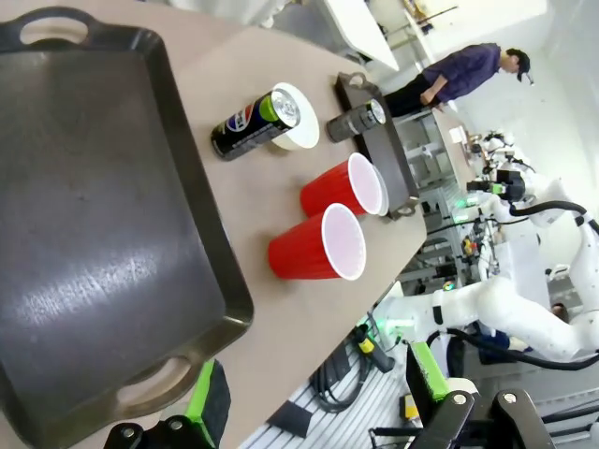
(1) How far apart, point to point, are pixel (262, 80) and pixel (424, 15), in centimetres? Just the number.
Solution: 421
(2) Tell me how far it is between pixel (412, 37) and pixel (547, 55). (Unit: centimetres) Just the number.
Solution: 246
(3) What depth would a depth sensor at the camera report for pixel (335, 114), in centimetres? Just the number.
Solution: 74
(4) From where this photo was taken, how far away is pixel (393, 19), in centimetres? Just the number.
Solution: 337
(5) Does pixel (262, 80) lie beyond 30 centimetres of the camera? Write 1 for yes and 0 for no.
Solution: 1
